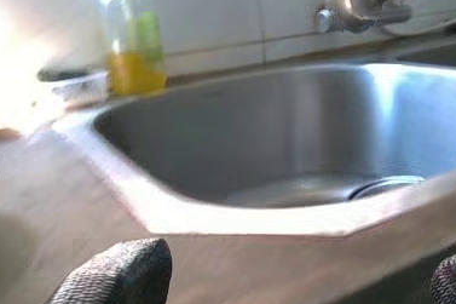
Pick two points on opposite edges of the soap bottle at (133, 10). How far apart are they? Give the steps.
True size: about 5.9 cm
Edges: (103, 14), (152, 8)
Apparent size = sqrt((152 - 103)^2 + (14 - 8)^2) = 49 px
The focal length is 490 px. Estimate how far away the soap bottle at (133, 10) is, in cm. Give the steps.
Distance from the camera = focal length * true size / apparent size = 490 * 5.9 / 49 = 59.0 cm
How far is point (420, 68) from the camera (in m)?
0.65
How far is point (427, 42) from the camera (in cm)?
84.6
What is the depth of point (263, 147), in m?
0.73
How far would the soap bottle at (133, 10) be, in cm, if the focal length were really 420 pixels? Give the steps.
Distance from the camera = focal length * true size / apparent size = 420 * 5.9 / 49 = 50.6 cm
